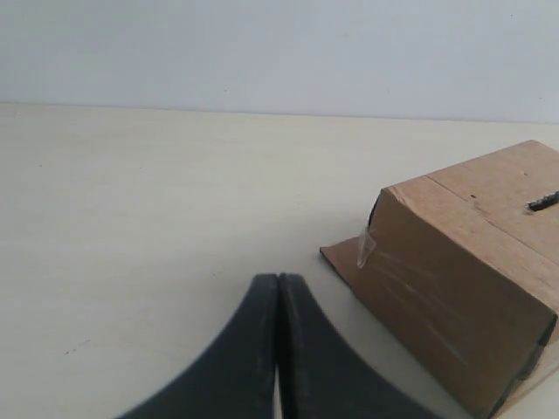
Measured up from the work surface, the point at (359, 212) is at 0.000m.
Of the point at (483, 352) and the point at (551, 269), the point at (483, 352) is lower.
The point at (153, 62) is 0.072m above the work surface.
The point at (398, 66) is 0.082m above the work surface.
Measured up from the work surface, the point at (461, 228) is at 0.105m.
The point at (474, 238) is 0.104m above the work surface.
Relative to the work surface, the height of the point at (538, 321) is 0.094m.
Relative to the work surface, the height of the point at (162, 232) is 0.000m.
